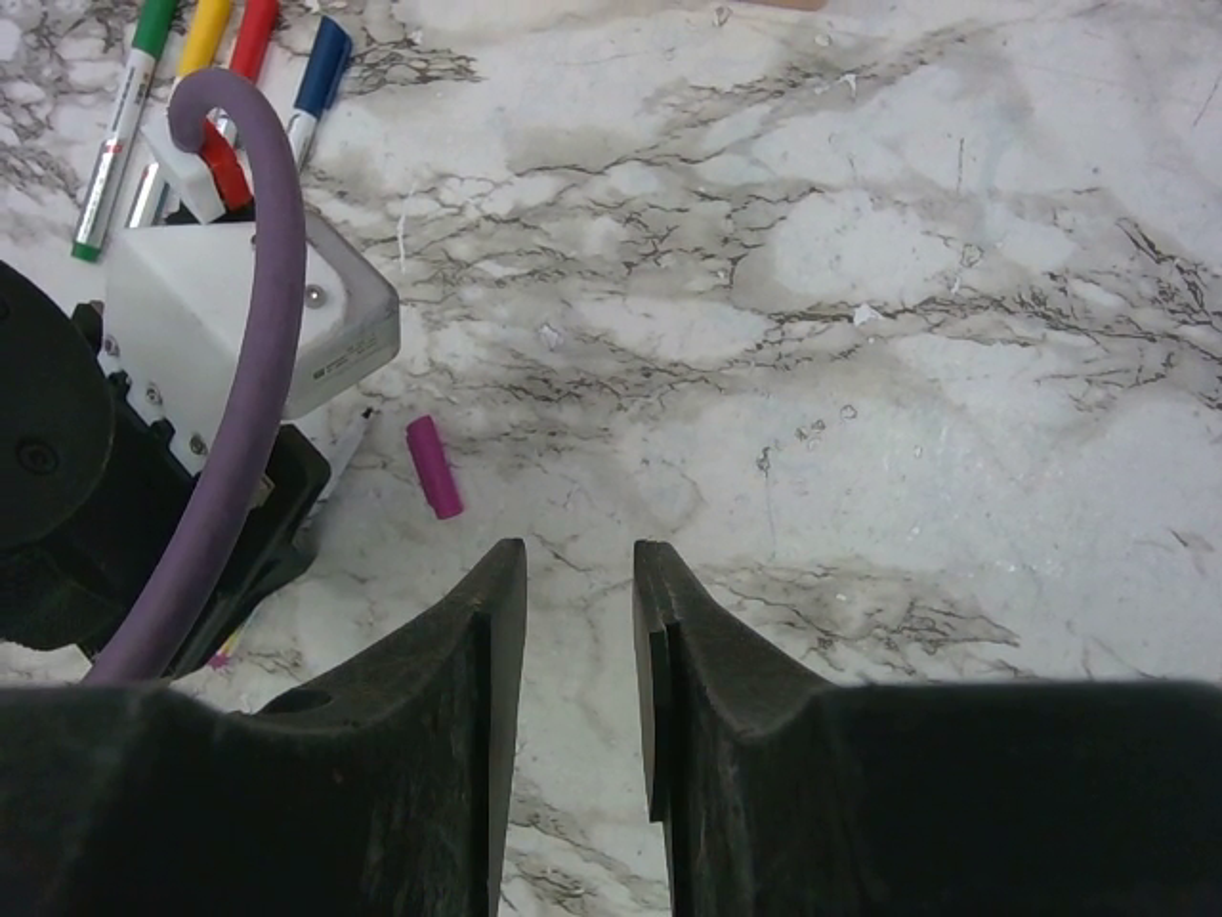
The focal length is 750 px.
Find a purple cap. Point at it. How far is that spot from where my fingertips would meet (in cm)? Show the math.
Where the fingertips would meet: pixel (580, 554), depth ≈ 14.9 cm
Purple cap: pixel (426, 447), depth ≈ 30.6 cm
Ahead = object depth - fingertip depth = 30.6 - 14.9 = 15.7 cm
Right of the fingertips ≈ -6.9 cm
Down from the fingertips ≈ -2.4 cm
Distance = sqrt(ahead^2 + right^2 + down^2) = sqrt(15.7^2 + (-6.9)^2 + (-2.4)^2) = 17.3 cm
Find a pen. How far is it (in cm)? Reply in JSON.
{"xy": [96, 230], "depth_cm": 34.6}
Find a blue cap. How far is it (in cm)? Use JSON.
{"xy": [333, 46], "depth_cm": 32.1}
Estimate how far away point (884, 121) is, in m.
0.282
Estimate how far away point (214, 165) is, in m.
0.172
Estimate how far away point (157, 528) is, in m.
0.203
